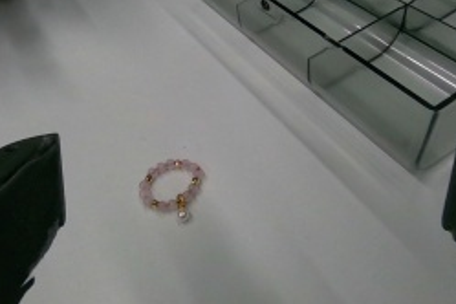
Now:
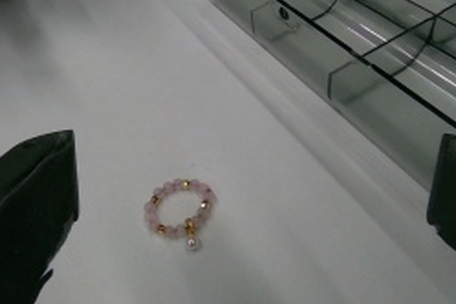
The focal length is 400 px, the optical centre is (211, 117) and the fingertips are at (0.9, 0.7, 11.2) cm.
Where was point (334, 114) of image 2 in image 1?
[314, 97]
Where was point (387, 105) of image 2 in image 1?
[365, 89]
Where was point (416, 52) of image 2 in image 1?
[391, 39]
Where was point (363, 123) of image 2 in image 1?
[343, 106]
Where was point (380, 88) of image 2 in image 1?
[357, 74]
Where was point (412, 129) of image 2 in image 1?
[389, 110]
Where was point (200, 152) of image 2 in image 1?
[191, 135]
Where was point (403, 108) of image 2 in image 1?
[380, 92]
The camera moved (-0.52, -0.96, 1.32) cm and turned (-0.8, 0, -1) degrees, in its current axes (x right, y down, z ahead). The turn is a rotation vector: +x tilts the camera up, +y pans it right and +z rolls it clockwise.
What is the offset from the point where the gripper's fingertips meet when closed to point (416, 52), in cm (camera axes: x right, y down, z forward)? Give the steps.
Same point in image 1: (391, 39)
Lens distortion: small
Corrected for the turn = (391, 39) rotated by (0.8, 0, 1) degrees = (393, 36)
Parallax in x = 393 - 416 = -23 px
Pixels from centre = 393 - 211 = 182 px
Depth = (focal length · move right - pixels from centre · move ahead) / parallax = (400 · (-0.52) - 182 · 1.32) / (-23) = (-208 - 240.24) / (-23) = -448.24 / (-23) = 19.5 cm
Right of the camera = (x - centre x) · depth / focal length = (416 - 211) · 19.5 / 400 = 10.0 cm
Down from the camera = (y - centre y) · depth / focal length = (52 - 117) · 19.5 / 400 = -3.2 cm
From the fingertips = (right, down, depth) - fingertips = (10.0, -3.2, 19.5) - (0.9, 0.7, 11.2) = (9.1, -3.9, 8.3) cm
Between the fingers? no
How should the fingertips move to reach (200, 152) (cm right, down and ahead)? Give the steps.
Same point in image 1: (191, 135)
Lens distortion: small
Corrected for the turn = (191, 135) rotated by (0.8, 0, 1) degrees = (191, 129)
Parallax in y = 129 - 152 = -23 px
Pixels from centre = 129 - 117 = 12 px
Depth = (focal length · move down - pixels from centre · move ahead) / parallax = (400 · (-0.96) - 12 · 1.32) / (-23) = (-384 - 15.84) / (-23) = -399.84 / (-23) = 17.4 cm
Right of the camera = (x - centre x) · depth / focal length = (200 - 211) · 17.4 / 400 = -0.5 cm
Down from the camera = (y - centre y) · depth / focal length = (152 - 117) · 17.4 / 400 = 1.5 cm
From the fingertips = (right, down, depth) - fingertips = (-0.5, 1.5, 17.4) - (0.9, 0.7, 11.2) = (-1.4, 0.8, 6.2) cm
Between the fingers? no
